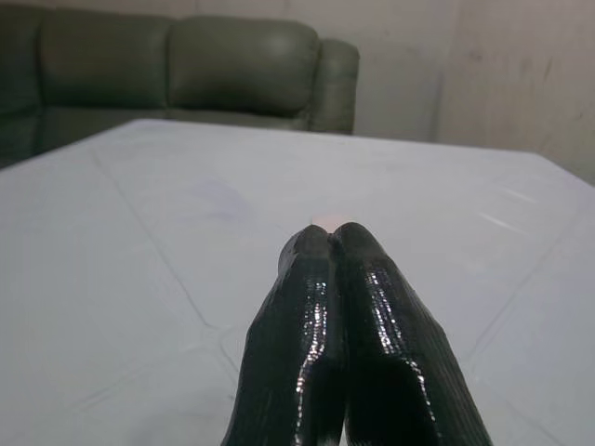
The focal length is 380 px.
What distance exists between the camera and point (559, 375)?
0.21 m

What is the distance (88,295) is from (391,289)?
23.3cm

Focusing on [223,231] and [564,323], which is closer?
[564,323]

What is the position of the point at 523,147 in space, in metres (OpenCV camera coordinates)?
(0.551, -0.170, 0.917)

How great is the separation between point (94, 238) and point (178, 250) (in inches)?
2.84

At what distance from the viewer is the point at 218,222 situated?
352mm

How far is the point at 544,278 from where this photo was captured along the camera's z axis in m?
0.31

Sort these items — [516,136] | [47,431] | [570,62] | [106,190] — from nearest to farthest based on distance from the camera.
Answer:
[47,431], [106,190], [570,62], [516,136]

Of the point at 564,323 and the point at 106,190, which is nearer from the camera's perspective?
the point at 564,323

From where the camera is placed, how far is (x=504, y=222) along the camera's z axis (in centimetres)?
40.8

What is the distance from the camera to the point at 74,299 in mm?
238

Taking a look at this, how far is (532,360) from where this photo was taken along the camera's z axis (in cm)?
21.9

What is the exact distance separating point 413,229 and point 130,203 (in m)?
0.28

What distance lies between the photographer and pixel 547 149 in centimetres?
84.5

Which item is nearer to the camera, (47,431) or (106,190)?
(47,431)

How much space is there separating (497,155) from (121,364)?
780mm

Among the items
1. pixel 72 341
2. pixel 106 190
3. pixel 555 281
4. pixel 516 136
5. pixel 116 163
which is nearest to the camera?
pixel 72 341

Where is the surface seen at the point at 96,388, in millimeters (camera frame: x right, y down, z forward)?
(-95, 82, 180)

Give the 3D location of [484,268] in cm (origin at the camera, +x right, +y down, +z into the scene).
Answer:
(15.6, 4.2, 31.4)

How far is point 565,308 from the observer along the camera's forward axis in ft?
0.88

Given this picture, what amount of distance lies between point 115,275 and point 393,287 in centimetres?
24.4

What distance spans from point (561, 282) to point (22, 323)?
378 mm

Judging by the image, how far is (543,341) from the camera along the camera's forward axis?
0.771ft
